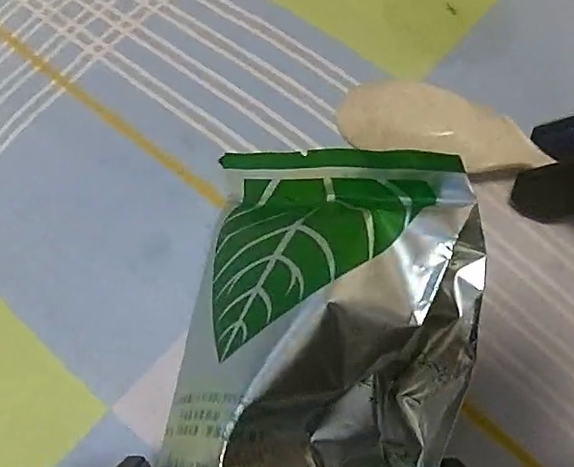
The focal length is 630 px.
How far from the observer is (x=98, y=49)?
226 mm

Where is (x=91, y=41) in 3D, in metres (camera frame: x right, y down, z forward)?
(-0.074, -0.075, 0.228)

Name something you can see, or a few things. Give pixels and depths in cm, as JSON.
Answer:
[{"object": "foil pouch", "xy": [332, 353], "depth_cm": 12.2}]

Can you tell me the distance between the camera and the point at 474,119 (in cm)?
19.2

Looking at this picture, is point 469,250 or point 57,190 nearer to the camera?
point 469,250

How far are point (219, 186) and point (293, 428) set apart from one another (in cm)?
10.4

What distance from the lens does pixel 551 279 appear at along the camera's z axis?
0.190 metres

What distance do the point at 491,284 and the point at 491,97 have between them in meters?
0.070

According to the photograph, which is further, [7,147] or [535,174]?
[7,147]

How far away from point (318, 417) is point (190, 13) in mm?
171

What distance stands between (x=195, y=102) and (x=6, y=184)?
0.237 feet

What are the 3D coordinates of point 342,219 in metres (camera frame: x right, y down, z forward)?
(0.012, -0.003, 0.137)

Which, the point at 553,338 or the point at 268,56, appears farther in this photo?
the point at 268,56

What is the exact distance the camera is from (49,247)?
0.197m

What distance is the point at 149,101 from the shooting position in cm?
21.7

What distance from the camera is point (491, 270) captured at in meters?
0.191

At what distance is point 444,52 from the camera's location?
223 mm

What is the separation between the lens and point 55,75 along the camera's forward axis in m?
0.222
